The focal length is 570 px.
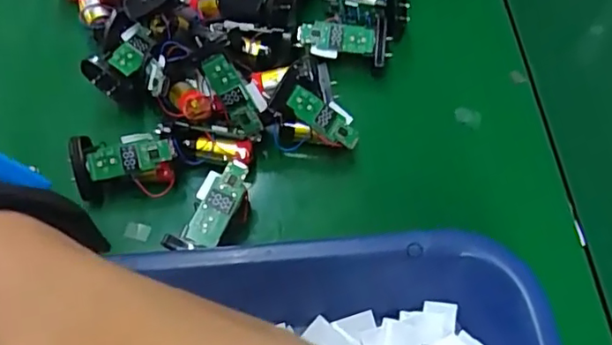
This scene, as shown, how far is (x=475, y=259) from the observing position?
0.25 metres

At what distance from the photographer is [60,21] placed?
357mm

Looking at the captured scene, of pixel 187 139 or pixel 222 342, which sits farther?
pixel 187 139

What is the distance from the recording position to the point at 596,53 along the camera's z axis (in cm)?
100.4

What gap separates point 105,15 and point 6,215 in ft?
0.64

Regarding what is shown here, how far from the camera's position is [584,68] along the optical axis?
102.8 centimetres

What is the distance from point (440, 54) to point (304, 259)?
16.3 centimetres

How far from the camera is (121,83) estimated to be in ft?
1.02

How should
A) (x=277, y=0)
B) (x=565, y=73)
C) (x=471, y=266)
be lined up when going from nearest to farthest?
(x=471, y=266)
(x=277, y=0)
(x=565, y=73)

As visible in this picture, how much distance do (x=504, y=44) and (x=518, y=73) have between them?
0.064 feet

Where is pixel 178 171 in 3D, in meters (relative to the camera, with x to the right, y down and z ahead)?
(-0.066, 0.000, 0.299)

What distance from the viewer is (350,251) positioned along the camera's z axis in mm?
254

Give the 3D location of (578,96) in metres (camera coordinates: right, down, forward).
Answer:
(0.506, -0.141, 1.066)

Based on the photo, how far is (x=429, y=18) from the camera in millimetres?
346

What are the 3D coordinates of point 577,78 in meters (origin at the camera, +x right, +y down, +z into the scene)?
(0.494, -0.172, 1.043)

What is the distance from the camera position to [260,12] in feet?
1.07

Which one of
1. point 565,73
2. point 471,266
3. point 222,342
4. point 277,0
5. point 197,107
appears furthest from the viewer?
point 565,73

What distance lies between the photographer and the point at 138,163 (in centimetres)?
28.5

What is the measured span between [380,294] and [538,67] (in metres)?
0.91

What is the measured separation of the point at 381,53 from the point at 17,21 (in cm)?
24.1

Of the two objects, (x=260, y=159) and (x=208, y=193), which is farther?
(x=260, y=159)
